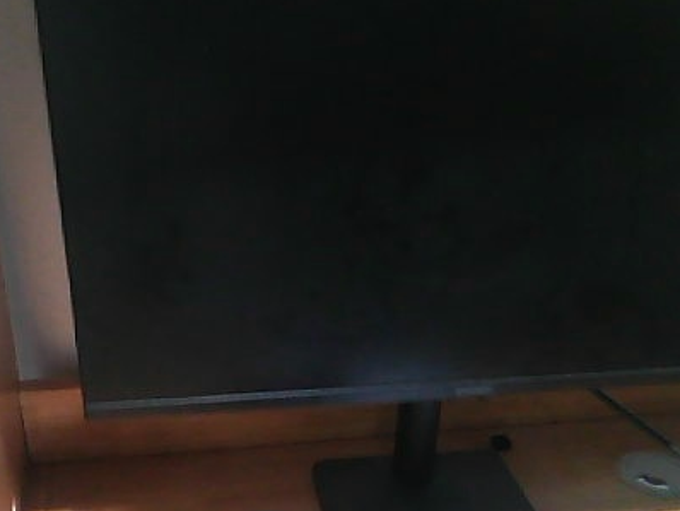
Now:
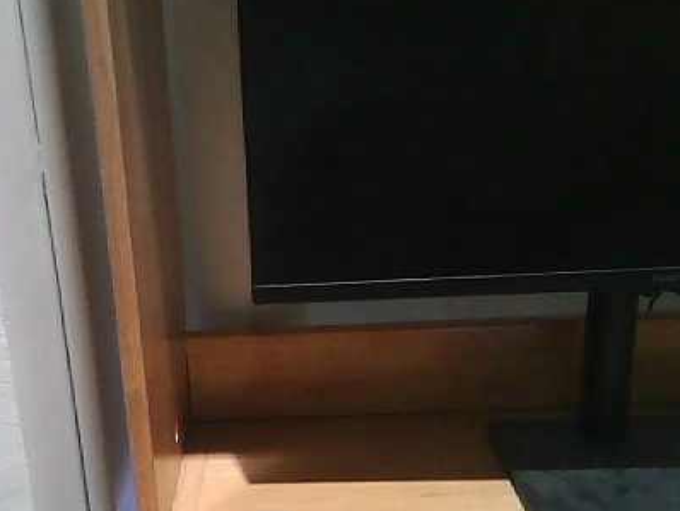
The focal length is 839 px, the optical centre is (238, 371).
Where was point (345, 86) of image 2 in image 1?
[169, 222]
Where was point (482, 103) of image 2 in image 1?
[304, 239]
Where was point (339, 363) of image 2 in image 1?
hidden
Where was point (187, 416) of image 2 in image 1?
[23, 468]
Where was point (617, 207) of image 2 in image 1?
[426, 331]
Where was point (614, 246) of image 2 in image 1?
[423, 364]
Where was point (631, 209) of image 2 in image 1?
[438, 332]
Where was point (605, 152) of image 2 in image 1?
[417, 284]
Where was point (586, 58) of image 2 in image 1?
[402, 201]
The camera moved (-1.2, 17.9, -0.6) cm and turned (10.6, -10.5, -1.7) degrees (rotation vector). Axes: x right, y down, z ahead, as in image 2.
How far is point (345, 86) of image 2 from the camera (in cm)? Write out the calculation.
In image 1: (169, 222)
Lens distortion: small
With the camera's turn undone = (169, 222) rotated by (-10.6, 10.5, 1.7) degrees = (326, 379)
Disparity in y = 379 - 86 = 293 px
Pixels from centre = 379 - 371 = 8 px
Depth = (focal length * move down - pixels from centre * move ahead) / disparity = (839 * 17.9 - 8 * (-0.6)) / 293 = (15018.1 - (-4.8)) / 293 = 15022.9 / 293 = 51.3 cm
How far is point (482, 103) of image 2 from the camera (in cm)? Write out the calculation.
In image 1: (304, 239)
Lens distortion: small
With the camera's turn undone = (304, 239) rotated by (-10.6, 10.5, 1.7) degrees = (463, 398)
Disparity in y = 398 - 103 = 295 px
Pixels from centre = 398 - 371 = 27 px
Depth = (focal length * move down - pixels from centre * move ahead) / disparity = (839 * 17.9 - 27 * (-0.6)) / 295 = (15018.1 - (-16.2)) / 295 = 15034.3 / 295 = 51.0 cm
